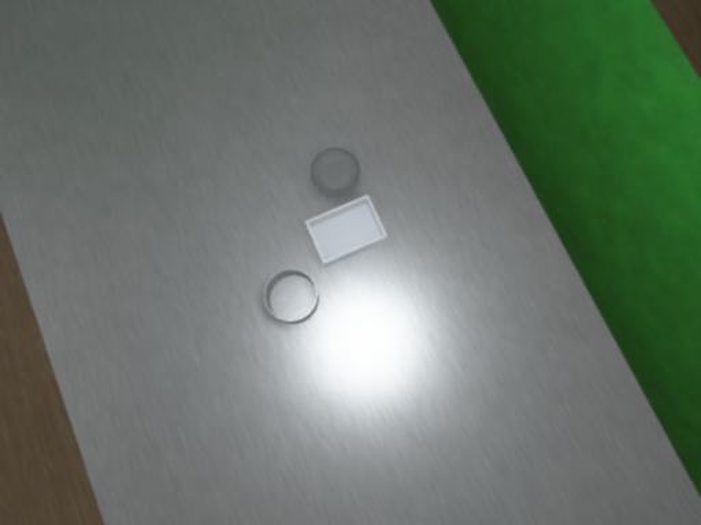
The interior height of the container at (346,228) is 1.3 inches.
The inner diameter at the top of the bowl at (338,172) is 3.4 inches.
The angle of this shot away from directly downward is 12 degrees.
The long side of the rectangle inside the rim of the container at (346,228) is 4.3 inches.
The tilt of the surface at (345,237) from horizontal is 0 degrees.
